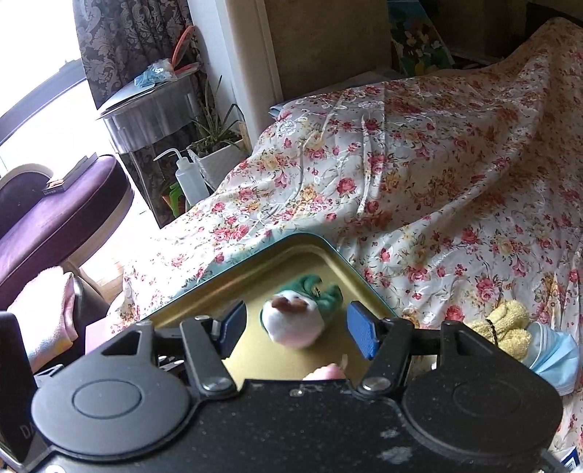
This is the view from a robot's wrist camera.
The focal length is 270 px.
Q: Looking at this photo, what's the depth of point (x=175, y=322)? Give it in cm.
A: About 30.4 cm.
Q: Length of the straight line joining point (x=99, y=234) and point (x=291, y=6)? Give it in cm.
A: 80.6 cm or so.
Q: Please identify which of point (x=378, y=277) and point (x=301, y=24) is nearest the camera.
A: Point (x=378, y=277) is the nearer one.
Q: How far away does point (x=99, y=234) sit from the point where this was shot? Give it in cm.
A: Its depth is about 68.4 cm.
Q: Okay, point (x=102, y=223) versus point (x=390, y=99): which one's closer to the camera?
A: Point (x=390, y=99), I think.
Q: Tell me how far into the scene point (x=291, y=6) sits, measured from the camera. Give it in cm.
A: Roughly 37.8 cm.
